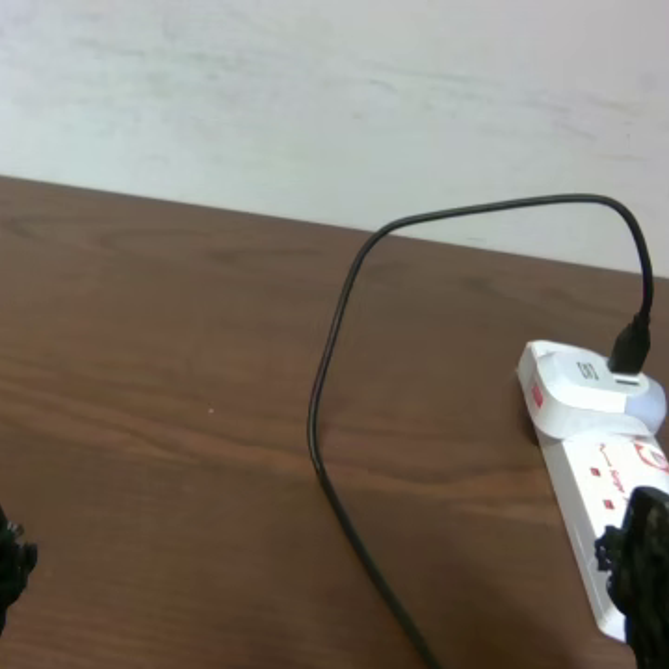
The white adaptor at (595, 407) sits 291 millimeters from the gripper's fingertips.
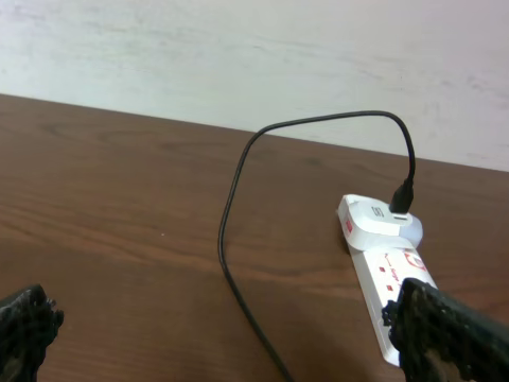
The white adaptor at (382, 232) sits 291 millimeters from the gripper's fingertips.
